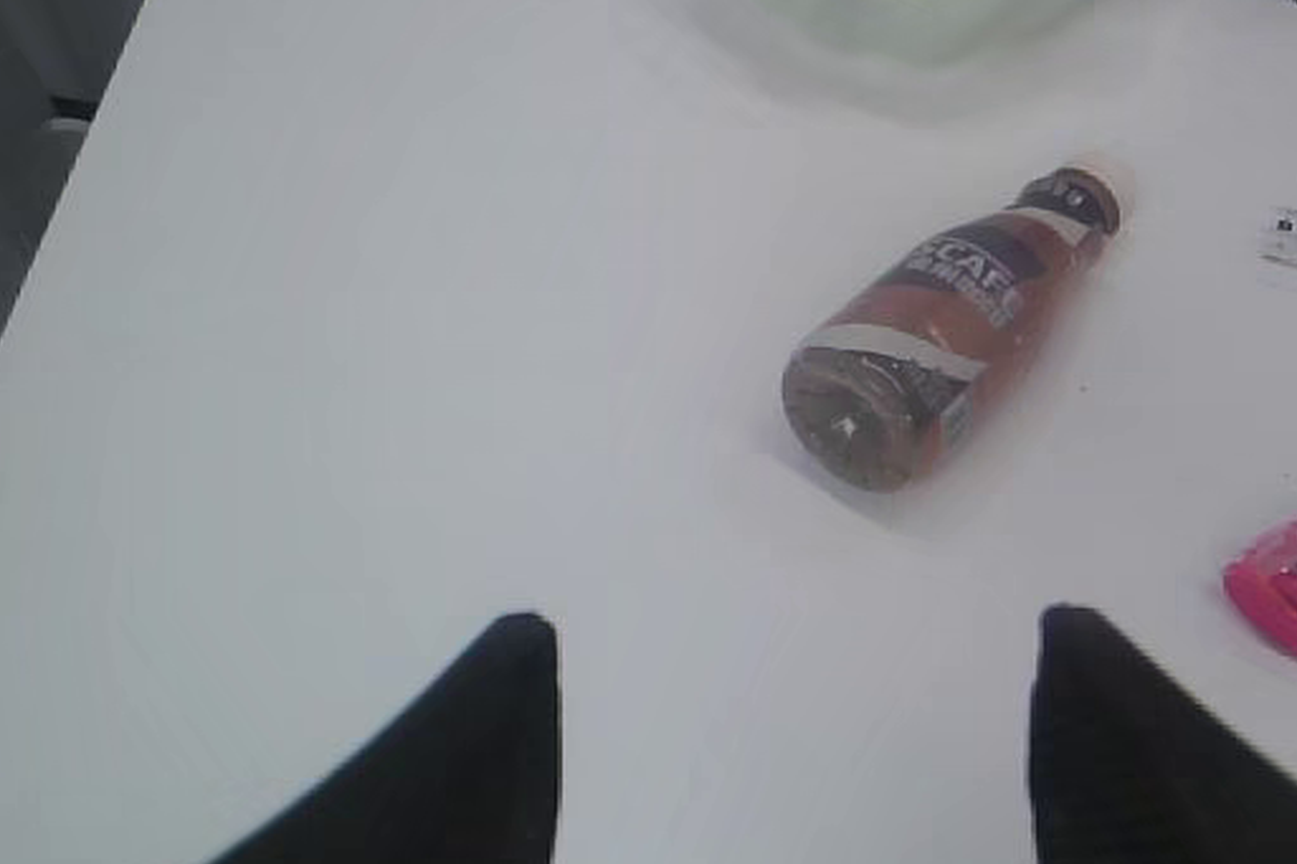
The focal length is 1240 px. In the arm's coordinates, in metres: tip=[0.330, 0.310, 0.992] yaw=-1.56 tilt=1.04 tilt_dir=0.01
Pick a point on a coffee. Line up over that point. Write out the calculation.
Coffee: pixel (948, 333)
Where the gripper would land: below the image
Offset right in the image: about 0.051 m
Offset up in the image: about 0.198 m
Image right, in the arm's axes = (cos(yaw), sin(yaw)) = (cos(-1.56), sin(-1.56)) = (0.011, -1.000)
Image up, in the arm's axes = (-sin(yaw), cos(yaw)) = (1.000, 0.011)
Move = offset right * image right + offset up * image up = 0.051 * (0.011, -1.000) + 0.198 * (1.000, 0.011) = (0.199, -0.049) m
New position = tip + move = (0.330, 0.310) + (0.199, -0.049) = (0.529, 0.261) m
Distance to move = sqrt(0.199^2 + (-0.049)^2) = 0.205 m
Lined up already (within 0.02 m)? 0.205 >= 0.02, so no
